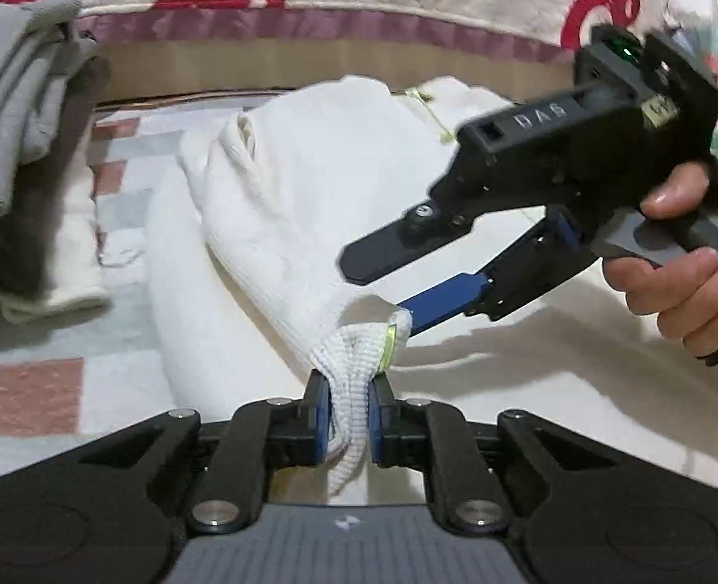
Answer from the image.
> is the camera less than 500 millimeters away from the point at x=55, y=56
yes
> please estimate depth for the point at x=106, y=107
~539 millimeters
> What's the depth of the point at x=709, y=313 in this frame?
~164 millimeters
